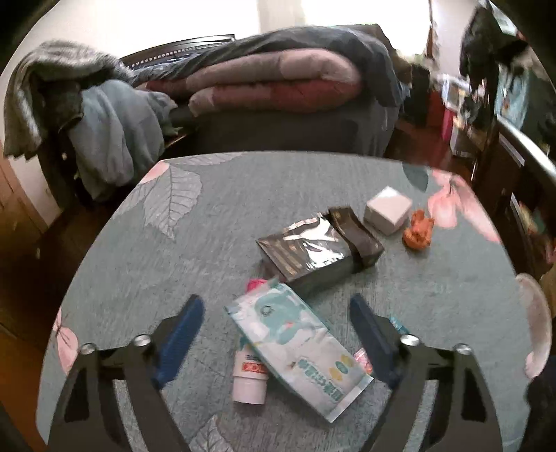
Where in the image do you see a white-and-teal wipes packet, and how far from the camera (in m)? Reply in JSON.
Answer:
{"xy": [298, 347], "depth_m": 0.108}

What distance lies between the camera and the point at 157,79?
2.102 ft

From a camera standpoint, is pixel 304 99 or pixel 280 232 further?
pixel 304 99

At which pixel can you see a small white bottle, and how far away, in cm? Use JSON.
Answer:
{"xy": [248, 380], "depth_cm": 10.4}

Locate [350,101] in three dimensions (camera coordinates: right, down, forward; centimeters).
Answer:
(17.7, -32.0, 39.7)

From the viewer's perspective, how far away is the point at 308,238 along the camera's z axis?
0.162 m

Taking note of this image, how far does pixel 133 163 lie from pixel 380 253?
2.008ft

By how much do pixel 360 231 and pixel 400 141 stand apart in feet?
5.982

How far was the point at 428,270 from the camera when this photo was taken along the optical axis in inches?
6.24

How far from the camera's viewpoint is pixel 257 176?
0.890 feet

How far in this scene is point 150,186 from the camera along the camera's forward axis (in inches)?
11.59

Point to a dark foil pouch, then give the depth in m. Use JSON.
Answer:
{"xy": [316, 250], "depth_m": 0.153}

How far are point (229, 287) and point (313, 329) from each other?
0.082 metres

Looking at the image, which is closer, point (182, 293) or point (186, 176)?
point (182, 293)

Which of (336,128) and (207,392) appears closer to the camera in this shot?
(207,392)

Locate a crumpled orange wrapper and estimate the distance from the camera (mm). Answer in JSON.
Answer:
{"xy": [419, 231], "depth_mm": 165}

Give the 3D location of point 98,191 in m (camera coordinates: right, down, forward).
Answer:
(-0.494, -0.132, 0.435)

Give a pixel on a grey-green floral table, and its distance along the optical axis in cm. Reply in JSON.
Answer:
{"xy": [215, 222], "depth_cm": 22.2}

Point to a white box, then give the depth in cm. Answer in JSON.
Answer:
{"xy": [387, 210], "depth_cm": 18.5}

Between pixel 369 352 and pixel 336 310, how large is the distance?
2.78 inches

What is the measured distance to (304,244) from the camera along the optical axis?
0.159 meters

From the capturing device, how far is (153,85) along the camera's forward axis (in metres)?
0.667

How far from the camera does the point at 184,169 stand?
1.020 feet
